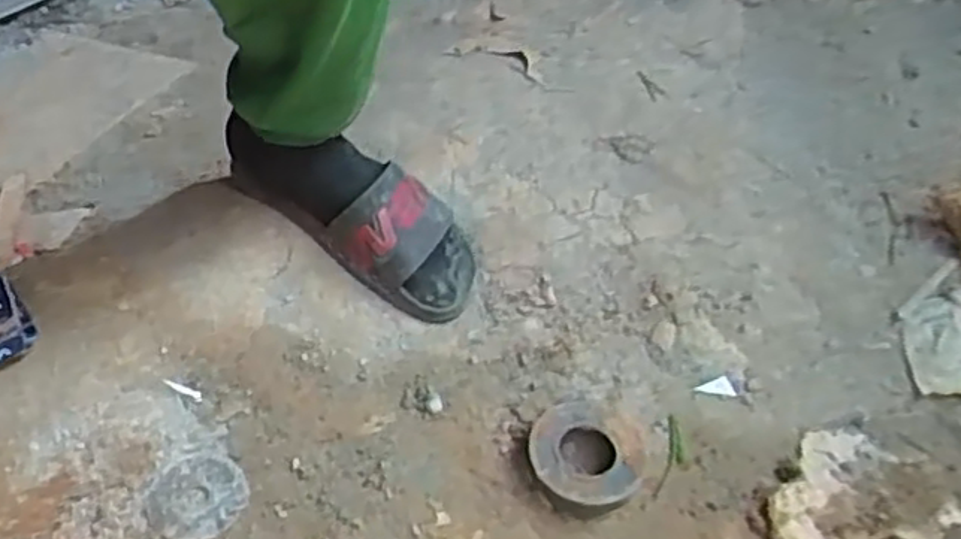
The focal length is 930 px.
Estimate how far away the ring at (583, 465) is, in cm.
69.4
